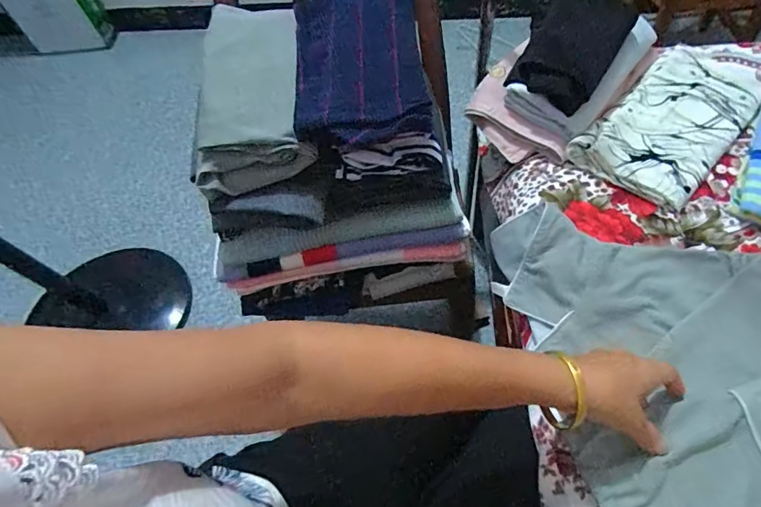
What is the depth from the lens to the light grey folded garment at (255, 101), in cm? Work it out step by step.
Edges: (232, 6), (232, 197)
Real span across the line of sight ≈ 23.4 cm
Apparent span = 197 - 6 = 191 px
Focal length ≈ 440 px
Distance = focal length * real span / apparent span = 440 * 23.4 / 191 = 53.9 cm
